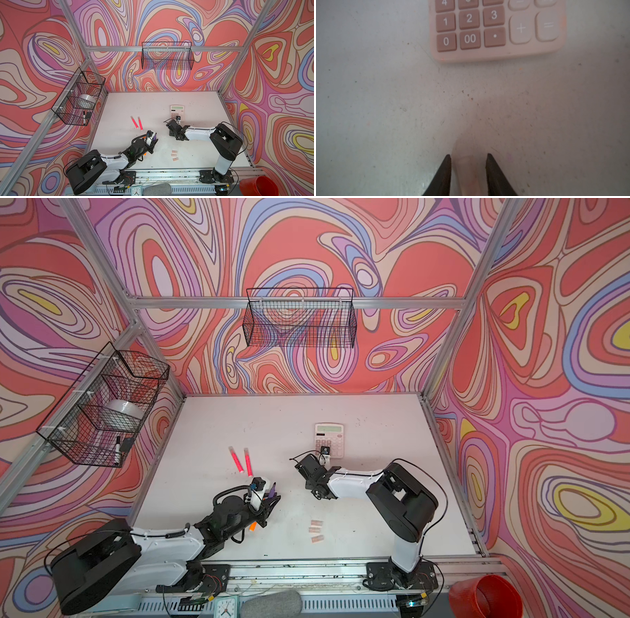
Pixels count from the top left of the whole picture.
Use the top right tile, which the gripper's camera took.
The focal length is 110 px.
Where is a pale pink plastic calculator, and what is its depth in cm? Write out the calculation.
Pixel: (494, 33)
Edge pixels: (429, 31), (566, 31)
Size in the image = 566 − 429 = 137 px
Real size ≈ 11.7 cm
Distance from the camera = focal length × real size / size in the image = 110 × 11.7 / 137 = 9.4 cm
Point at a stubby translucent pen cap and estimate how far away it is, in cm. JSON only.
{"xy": [467, 173], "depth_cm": 9.8}
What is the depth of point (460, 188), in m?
0.097
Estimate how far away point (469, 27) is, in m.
0.097
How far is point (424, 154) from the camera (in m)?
0.104
